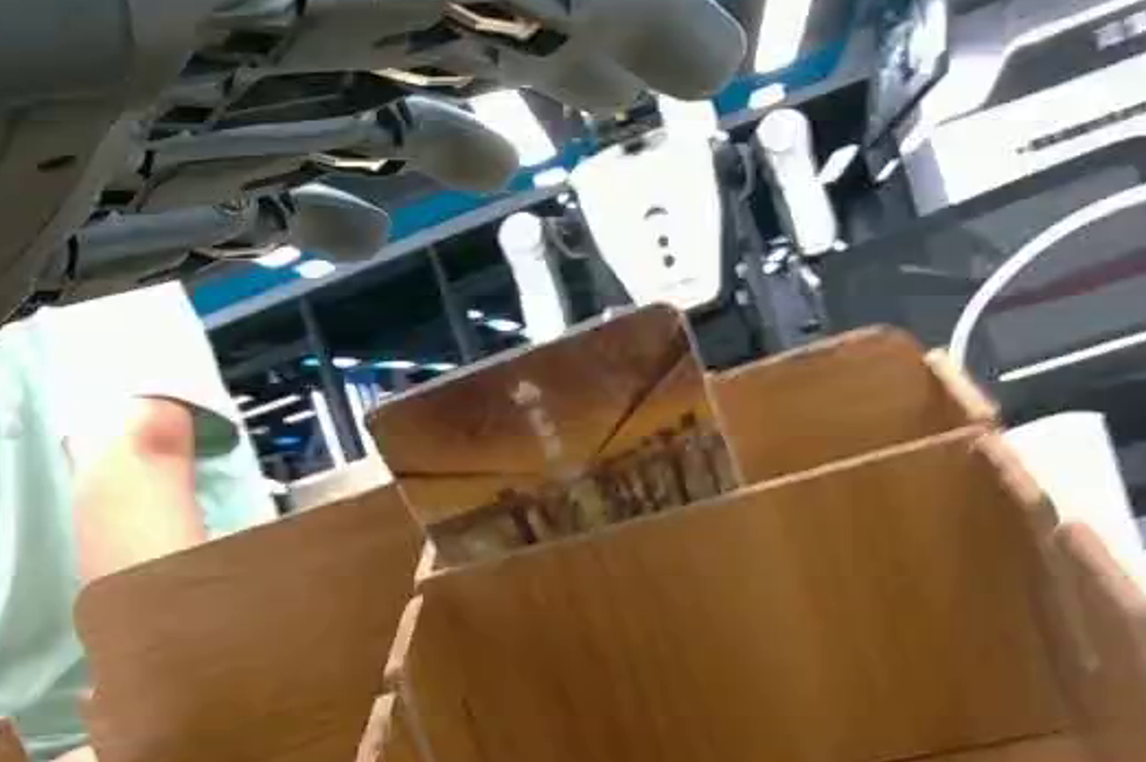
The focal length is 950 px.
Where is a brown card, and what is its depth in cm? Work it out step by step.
Pixel: (559, 441)
Opposite edges: (404, 495), (707, 391)
Apparent size = sqrt((707 - 404)^2 + (495 - 391)^2) = 320 px
Real size: about 5.1 cm
Distance = focal length * real size / apparent size = 950 * 5.1 / 320 = 15.1 cm
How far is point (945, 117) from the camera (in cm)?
513.0
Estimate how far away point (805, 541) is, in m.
0.15
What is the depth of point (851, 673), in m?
0.15
